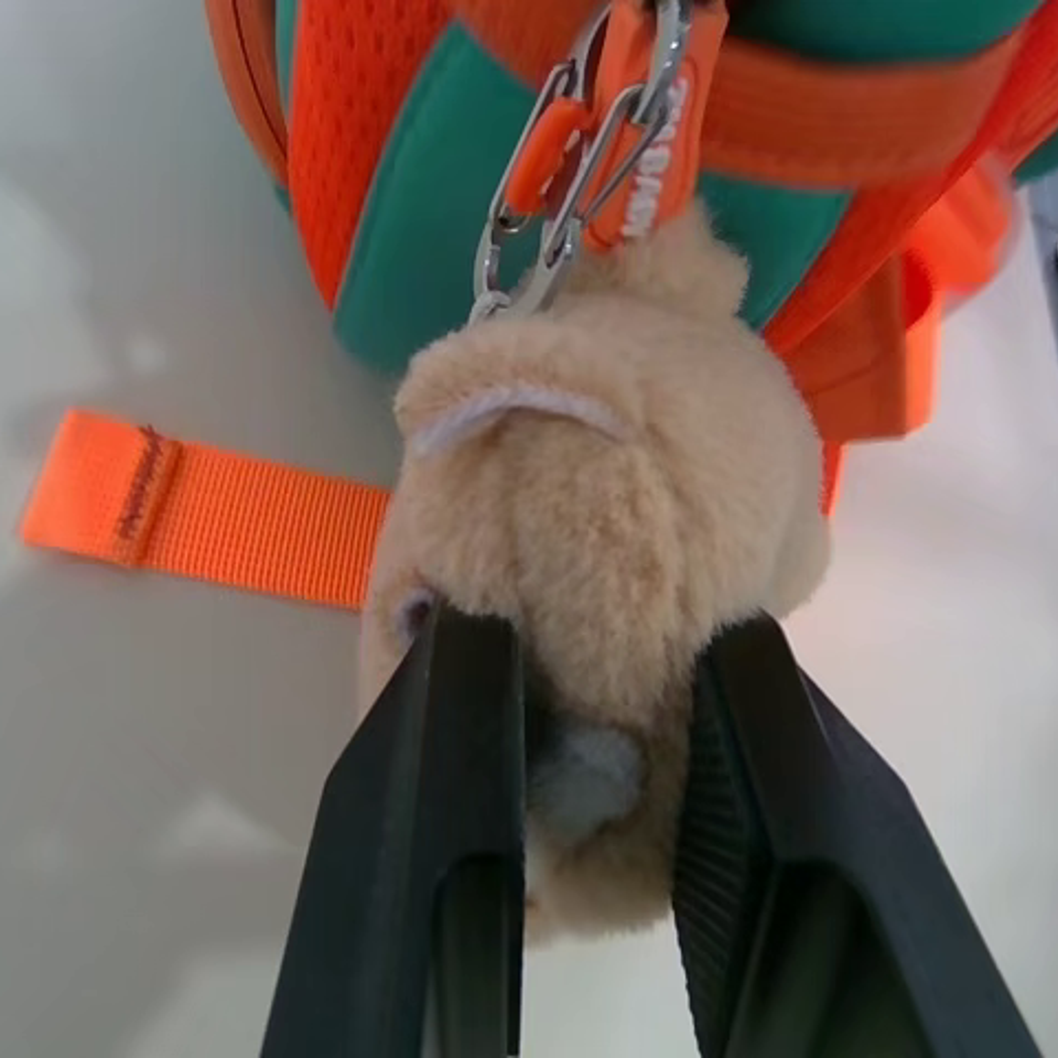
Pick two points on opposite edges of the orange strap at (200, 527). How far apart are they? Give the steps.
Physical span ≈ 2.2 cm
Edges: (188, 577), (219, 451)
Span in pixels = √((219 - 188)² + (577 - 451)²) = 130 px
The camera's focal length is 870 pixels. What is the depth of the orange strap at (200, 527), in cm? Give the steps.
Depth = focal length · physical span / span in pixels = 870 · 2.2 / 130 = 14.7 cm
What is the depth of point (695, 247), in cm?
8.3
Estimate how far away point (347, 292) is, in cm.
12.2
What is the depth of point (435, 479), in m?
0.080
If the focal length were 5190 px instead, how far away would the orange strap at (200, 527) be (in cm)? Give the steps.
Depth = focal length · physical span / span in pixels = 5190 · 2.2 / 130 = 87.8 cm
